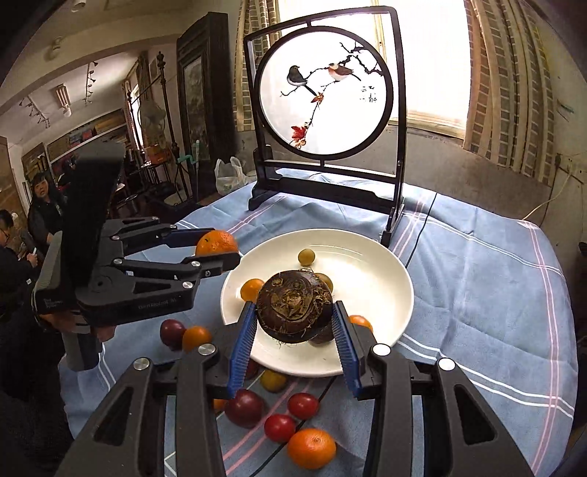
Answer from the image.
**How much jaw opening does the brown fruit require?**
0.041 m

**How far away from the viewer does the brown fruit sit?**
0.111 m

